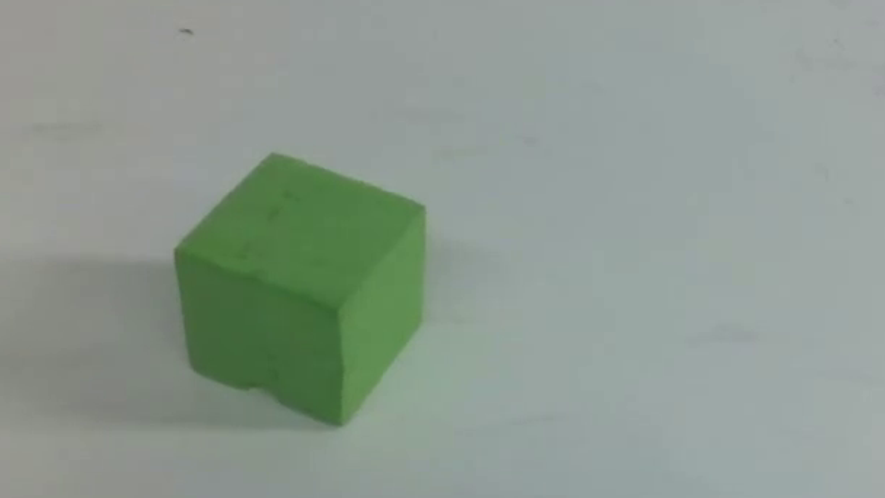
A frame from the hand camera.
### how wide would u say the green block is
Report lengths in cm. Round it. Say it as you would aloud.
five centimetres

